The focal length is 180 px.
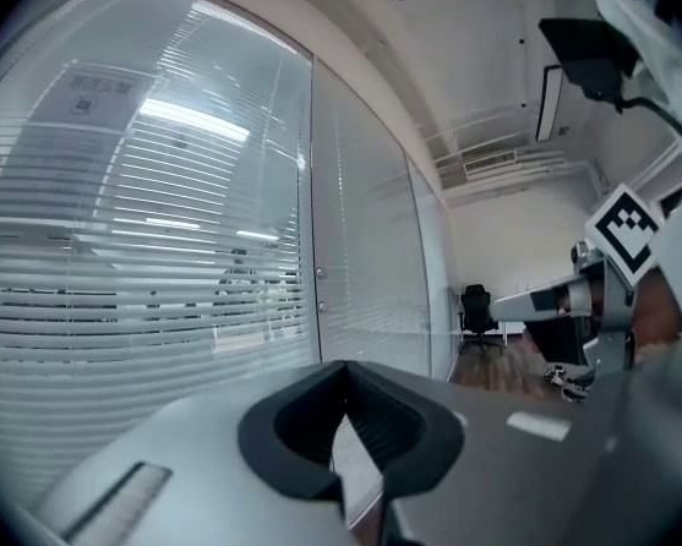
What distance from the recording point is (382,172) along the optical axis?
2.632ft

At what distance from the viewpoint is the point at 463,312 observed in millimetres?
2005

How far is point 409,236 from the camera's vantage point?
3.066 ft

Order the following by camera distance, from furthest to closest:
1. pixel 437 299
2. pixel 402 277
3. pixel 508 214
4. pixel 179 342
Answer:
1. pixel 508 214
2. pixel 437 299
3. pixel 402 277
4. pixel 179 342

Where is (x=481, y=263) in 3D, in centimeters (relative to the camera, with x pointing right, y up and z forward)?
(186.3, 12.7, 208.4)

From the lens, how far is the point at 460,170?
6.851 ft

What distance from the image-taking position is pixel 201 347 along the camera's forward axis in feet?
0.760

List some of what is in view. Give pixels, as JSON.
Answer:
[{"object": "window blinds", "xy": [141, 267]}]

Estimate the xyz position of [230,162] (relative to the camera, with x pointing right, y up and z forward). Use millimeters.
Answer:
(-211, 212, 295)

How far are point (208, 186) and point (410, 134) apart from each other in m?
1.861

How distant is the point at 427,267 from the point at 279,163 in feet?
3.424

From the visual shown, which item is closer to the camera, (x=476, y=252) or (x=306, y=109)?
(x=306, y=109)

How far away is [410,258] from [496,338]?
2080mm

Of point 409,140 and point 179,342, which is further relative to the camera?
point 409,140

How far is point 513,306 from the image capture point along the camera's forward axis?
0.132 m

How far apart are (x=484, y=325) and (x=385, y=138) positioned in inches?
87.36

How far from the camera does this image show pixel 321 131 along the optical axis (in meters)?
0.509

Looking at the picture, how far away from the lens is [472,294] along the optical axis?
79.60 inches
